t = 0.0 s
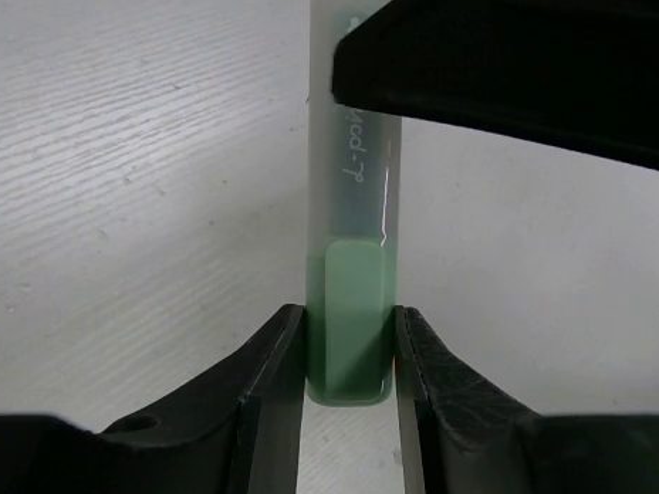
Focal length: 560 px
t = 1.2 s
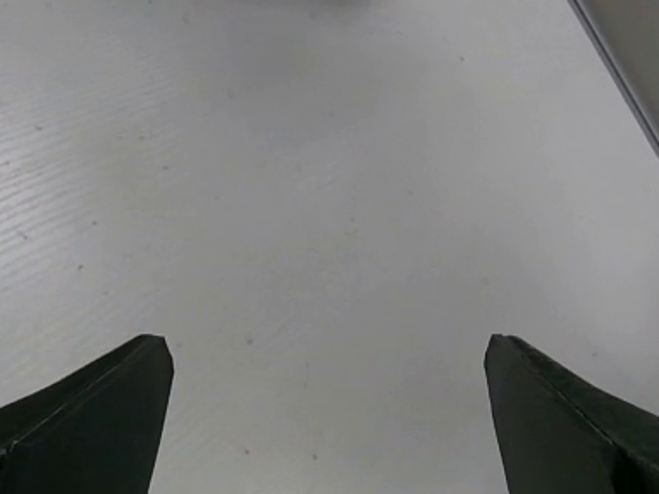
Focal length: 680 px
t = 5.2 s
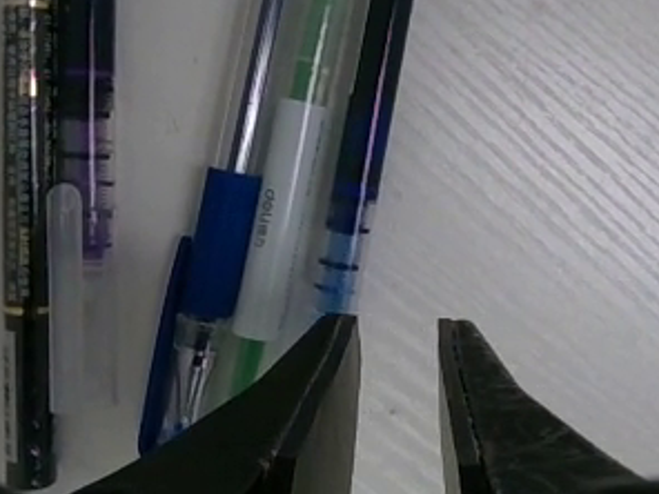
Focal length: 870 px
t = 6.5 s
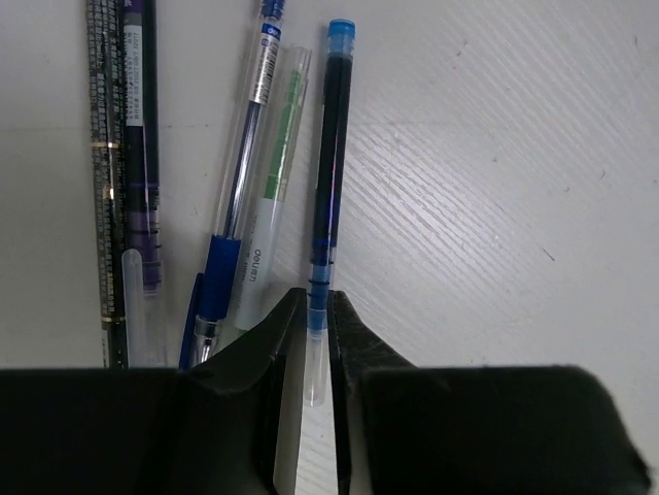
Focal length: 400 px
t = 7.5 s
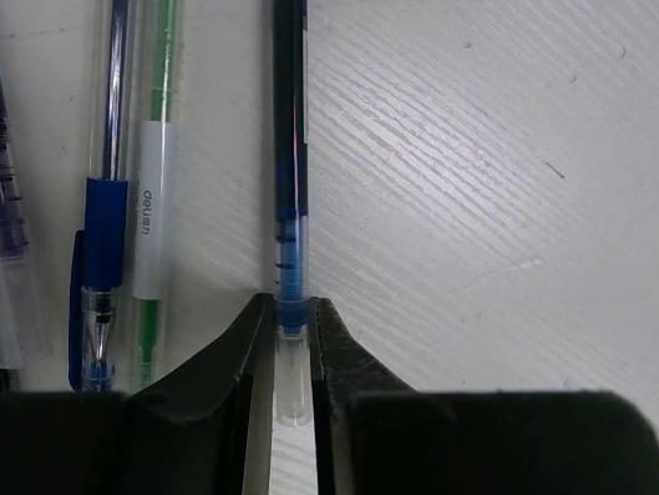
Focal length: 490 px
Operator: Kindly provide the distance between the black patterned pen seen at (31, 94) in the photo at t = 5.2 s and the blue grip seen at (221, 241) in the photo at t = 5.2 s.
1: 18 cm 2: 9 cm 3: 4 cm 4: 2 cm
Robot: 3
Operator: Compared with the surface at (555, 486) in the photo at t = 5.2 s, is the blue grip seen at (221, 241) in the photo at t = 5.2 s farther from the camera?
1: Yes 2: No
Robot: 1
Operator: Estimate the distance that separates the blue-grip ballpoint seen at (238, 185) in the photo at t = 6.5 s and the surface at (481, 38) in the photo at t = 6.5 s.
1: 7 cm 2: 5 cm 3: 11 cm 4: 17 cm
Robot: 3
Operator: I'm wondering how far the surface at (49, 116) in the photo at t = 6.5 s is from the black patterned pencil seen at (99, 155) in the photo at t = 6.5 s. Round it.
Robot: 2 cm
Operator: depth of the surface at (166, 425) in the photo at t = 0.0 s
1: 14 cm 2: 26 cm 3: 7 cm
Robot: 3
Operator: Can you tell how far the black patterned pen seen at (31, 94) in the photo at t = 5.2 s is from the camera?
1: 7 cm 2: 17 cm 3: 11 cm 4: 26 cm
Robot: 2
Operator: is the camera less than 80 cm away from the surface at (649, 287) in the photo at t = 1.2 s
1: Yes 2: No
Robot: 1
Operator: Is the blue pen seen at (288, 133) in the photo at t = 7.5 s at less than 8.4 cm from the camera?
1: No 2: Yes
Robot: 1
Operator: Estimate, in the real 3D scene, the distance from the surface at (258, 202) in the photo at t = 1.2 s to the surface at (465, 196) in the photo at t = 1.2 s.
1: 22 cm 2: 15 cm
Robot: 2
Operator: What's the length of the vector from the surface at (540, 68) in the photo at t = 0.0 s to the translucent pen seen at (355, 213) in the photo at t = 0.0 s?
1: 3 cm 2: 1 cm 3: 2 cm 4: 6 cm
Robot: 4
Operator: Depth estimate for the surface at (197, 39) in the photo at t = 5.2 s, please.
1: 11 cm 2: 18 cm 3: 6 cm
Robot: 2
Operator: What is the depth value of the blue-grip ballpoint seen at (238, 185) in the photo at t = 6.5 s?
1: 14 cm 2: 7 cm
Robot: 1
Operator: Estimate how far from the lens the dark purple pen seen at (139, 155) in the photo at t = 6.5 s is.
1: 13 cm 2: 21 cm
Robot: 1
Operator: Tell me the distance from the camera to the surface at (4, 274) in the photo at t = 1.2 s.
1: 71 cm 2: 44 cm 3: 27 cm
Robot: 3
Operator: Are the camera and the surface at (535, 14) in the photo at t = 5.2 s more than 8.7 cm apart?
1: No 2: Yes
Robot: 2
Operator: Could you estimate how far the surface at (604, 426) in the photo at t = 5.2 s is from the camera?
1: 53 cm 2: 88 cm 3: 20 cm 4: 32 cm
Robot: 3
